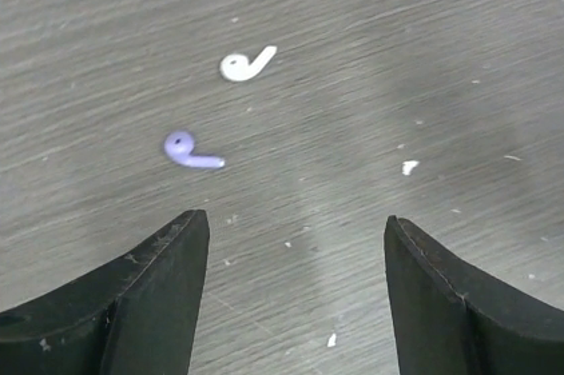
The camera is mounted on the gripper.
the lavender earbud near column 181, row 148 L-R distance from jaws = left: 6.2 cm
distance, fingertips to the paler earbud near column 247, row 64 = 15.9 cm
the lavender earbud near column 181, row 148 distance along gripper axis = 10.2 cm
